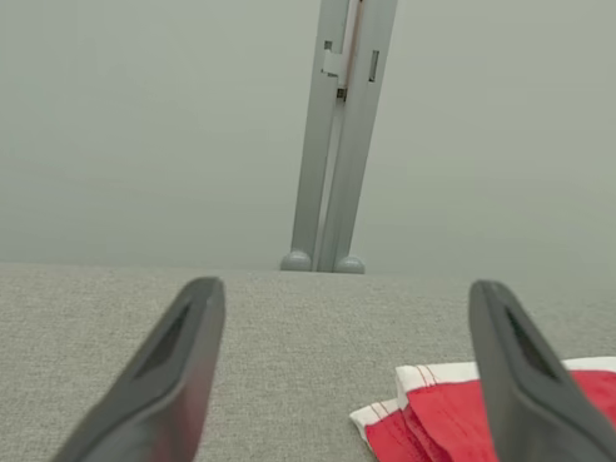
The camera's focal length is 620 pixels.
1. Next: the spot at <328, 68> or the spot at <606, 228>, which is closer to the camera?
The spot at <328, 68>
2. How far is it from the spot at <102, 127> over to the spot at <94, 433>?
677 mm
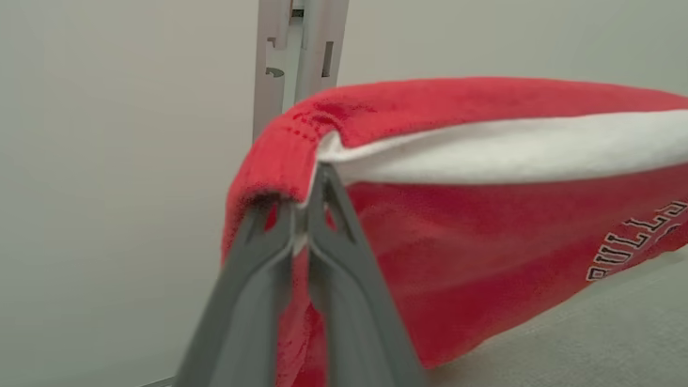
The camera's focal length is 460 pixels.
3. Next: the spot at <308, 184> or the spot at <605, 1>, which is closer to the camera?
The spot at <308, 184>
4. How far is it from the spot at <275, 170> over to the spot at <62, 54>?
328 mm
